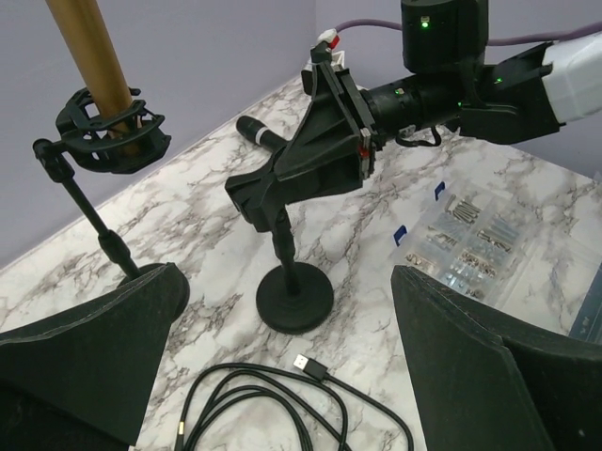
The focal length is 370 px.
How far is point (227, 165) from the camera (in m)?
0.711
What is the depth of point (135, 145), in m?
0.332
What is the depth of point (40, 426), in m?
0.070
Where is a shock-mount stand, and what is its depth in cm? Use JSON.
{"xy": [92, 140], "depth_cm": 31.8}
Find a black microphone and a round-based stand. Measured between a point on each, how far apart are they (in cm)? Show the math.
Black microphone: at (249, 127), depth: about 72.9 cm
Round-based stand: at (292, 314), depth: about 48.8 cm
Gap in the image plane: about 32.8 cm
Depth gap = 72.9 - 48.8 = 24.1 cm
Total distance = sqrt(gap in the image plane^2 + depth gap^2) = sqrt(32.8^2 + 24.1^2) = 40.7 cm
